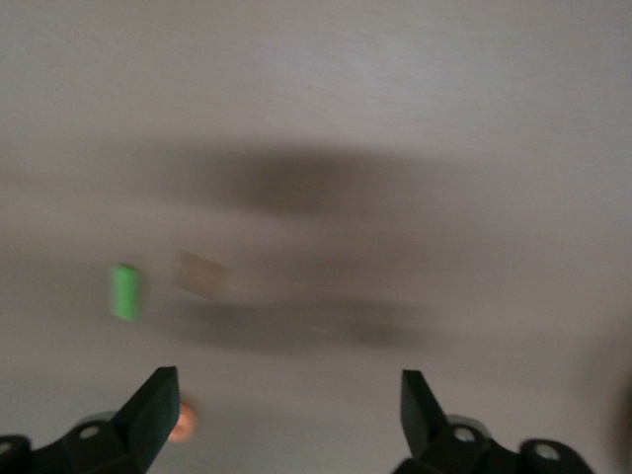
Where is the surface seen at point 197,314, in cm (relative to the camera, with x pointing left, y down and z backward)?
(7.2, 4.5, -22.8)

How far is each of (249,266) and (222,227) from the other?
2.6 centimetres

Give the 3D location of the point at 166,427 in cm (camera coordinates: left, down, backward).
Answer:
(5.5, 6.9, -13.8)

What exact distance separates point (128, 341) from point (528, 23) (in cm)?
27.7

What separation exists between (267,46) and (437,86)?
0.085 meters

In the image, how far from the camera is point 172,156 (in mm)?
203

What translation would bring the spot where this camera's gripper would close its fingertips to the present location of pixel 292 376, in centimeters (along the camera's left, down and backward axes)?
(0.5, 2.6, -7.2)

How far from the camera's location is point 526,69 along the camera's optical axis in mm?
179

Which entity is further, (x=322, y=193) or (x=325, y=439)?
(x=325, y=439)

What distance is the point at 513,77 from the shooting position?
0.592 ft

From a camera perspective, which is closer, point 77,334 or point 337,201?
point 337,201

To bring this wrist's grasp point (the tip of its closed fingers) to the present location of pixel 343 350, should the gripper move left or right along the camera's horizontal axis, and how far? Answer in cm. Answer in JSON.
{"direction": "right", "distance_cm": 2.6}

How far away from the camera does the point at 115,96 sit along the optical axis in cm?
19.6

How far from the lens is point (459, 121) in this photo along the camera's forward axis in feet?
0.616

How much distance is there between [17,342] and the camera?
0.244 m

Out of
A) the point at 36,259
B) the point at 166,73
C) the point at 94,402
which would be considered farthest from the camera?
the point at 94,402

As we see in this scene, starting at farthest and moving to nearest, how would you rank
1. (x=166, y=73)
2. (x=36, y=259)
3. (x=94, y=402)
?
(x=94, y=402)
(x=36, y=259)
(x=166, y=73)

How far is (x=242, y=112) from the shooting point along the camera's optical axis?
194mm

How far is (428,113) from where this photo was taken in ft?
0.616

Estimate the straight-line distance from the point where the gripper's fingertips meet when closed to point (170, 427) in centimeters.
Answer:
5.1

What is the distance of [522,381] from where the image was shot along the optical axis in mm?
225

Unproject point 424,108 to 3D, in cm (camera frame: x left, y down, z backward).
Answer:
(-5.2, -6.4, -18.7)

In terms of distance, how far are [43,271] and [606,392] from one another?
34.2cm

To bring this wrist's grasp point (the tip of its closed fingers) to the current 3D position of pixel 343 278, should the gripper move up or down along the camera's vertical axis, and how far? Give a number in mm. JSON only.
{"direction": "up", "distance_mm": 37}

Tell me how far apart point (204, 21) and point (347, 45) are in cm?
7.0

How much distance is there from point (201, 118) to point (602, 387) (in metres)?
0.272

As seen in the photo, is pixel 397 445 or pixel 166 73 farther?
pixel 397 445
